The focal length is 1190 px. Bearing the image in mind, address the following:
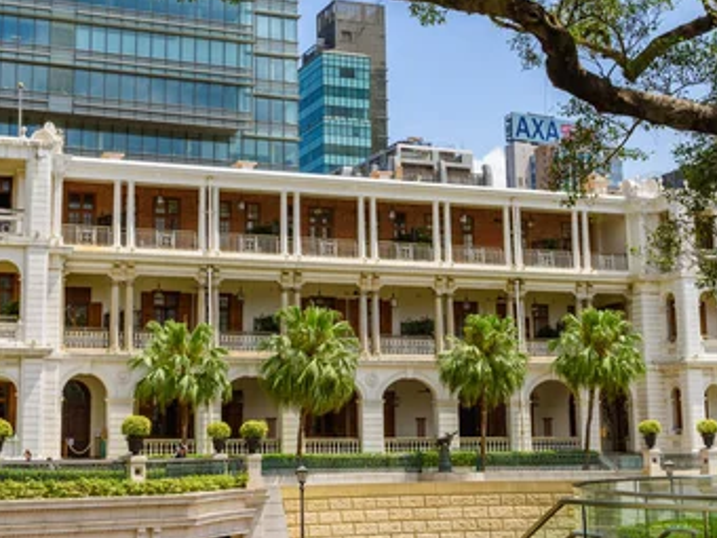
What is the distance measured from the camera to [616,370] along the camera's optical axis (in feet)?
149

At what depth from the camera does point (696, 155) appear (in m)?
15.4

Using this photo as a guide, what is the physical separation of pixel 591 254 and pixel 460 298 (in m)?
6.65

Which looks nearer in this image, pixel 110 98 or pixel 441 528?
pixel 441 528

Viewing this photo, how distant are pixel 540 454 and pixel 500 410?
10.0m

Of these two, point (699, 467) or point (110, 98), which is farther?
point (110, 98)

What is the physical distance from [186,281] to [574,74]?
127 feet

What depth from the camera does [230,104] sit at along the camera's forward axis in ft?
253

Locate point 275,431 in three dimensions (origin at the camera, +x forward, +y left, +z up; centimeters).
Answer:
(4914, 342, -665)

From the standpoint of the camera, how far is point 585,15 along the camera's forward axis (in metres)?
14.4

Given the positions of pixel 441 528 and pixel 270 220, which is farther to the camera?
pixel 270 220

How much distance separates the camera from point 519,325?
171 ft

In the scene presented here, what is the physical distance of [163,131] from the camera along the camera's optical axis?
76.0m

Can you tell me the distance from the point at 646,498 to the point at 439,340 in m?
40.9

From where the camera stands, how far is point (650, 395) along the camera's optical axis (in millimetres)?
53208

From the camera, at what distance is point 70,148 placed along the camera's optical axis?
73.6m

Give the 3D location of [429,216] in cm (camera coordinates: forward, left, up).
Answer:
(5443, -321, 240)

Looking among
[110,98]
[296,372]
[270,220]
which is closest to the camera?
[296,372]

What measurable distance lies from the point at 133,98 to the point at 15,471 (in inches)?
1897

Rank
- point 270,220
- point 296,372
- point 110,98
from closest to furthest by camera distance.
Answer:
point 296,372 < point 270,220 < point 110,98

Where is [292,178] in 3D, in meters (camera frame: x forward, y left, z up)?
(49.44, 2.76, 3.77)

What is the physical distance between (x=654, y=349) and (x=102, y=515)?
31.0m

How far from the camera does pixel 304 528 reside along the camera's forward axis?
3678cm
